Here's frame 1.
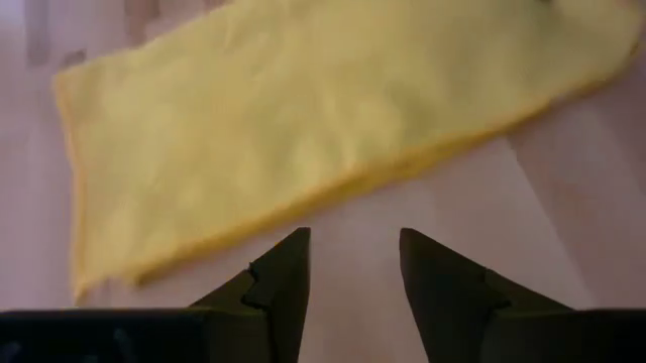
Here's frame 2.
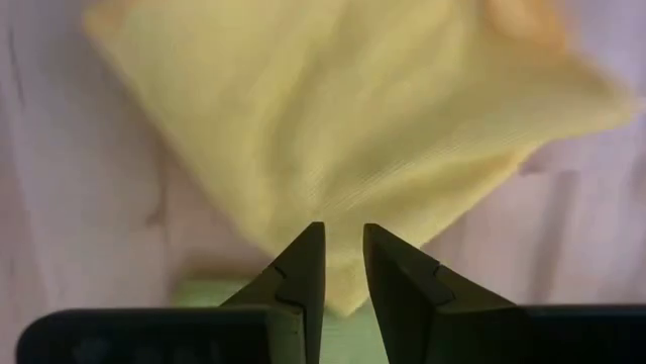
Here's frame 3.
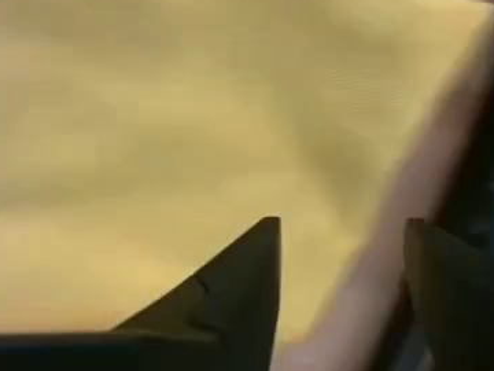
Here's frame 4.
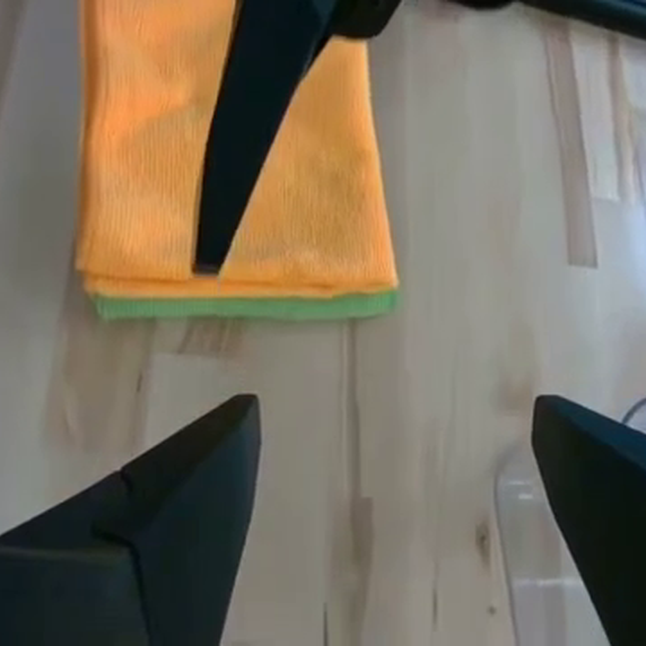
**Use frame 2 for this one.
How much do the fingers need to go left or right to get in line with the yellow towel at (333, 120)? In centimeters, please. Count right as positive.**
-0.6

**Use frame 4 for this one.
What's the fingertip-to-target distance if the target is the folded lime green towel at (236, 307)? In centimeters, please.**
19.0

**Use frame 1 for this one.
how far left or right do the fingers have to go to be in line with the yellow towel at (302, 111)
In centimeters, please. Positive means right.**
-2.4

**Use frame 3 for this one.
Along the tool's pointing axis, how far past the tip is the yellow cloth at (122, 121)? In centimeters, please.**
5.1

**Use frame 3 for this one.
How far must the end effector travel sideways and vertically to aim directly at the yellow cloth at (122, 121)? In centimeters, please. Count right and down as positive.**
-7.6, -1.6

